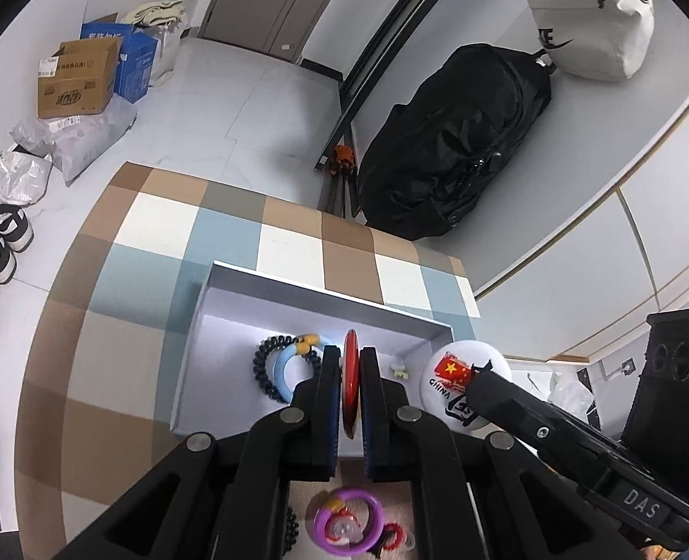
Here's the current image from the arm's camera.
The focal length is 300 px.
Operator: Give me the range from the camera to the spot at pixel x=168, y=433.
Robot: The depth is 144 millimeters.
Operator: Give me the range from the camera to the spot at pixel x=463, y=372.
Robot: The depth is 123 millimeters.
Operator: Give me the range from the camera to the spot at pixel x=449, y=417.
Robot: The depth is 120 millimeters.
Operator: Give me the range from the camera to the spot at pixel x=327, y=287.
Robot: The depth is 275 millimeters.
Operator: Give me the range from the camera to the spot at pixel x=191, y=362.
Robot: The depth is 176 millimeters.
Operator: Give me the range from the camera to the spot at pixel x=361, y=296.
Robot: The depth is 289 millimeters.
